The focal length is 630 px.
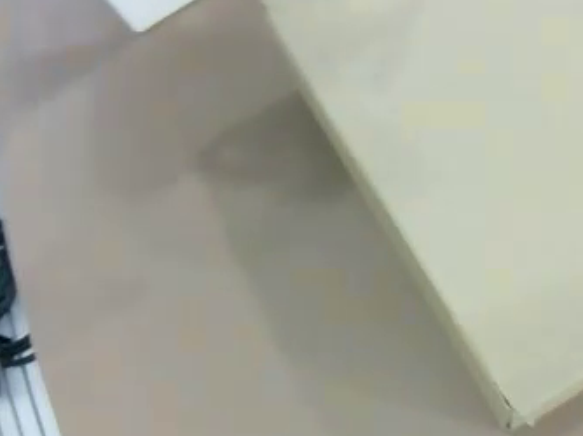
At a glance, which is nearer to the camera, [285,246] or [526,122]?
[526,122]

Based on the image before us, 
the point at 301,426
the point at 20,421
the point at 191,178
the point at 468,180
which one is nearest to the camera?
the point at 468,180

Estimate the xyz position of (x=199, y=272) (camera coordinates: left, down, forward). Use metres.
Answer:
(0.075, 0.044, 0.510)

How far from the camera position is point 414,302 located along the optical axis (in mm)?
448

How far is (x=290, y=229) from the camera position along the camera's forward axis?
501 millimetres

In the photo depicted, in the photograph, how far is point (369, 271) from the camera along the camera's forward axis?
0.468m

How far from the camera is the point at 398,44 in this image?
395mm

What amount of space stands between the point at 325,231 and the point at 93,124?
278 millimetres

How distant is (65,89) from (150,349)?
31.6 centimetres

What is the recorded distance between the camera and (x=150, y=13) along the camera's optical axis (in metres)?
0.629

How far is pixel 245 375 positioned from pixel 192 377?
0.044 m

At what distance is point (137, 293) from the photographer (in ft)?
1.710

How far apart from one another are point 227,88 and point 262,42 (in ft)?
0.186

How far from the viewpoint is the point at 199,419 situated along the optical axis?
463 mm

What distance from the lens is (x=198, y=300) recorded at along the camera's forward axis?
1.645 ft

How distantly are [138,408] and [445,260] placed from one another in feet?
0.939

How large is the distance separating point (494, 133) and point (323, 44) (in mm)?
132

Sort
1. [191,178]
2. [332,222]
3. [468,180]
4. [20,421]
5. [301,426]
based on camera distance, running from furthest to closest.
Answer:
[20,421]
[191,178]
[332,222]
[301,426]
[468,180]

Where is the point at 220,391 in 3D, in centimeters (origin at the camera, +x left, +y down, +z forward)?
(5.5, 13.1, 46.6)

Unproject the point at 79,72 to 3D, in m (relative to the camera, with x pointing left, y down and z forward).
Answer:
(0.233, -0.159, 0.653)

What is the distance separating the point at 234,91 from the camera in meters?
0.573

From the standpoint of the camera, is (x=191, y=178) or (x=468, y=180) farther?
(x=191, y=178)

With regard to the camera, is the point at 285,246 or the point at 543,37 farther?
the point at 285,246
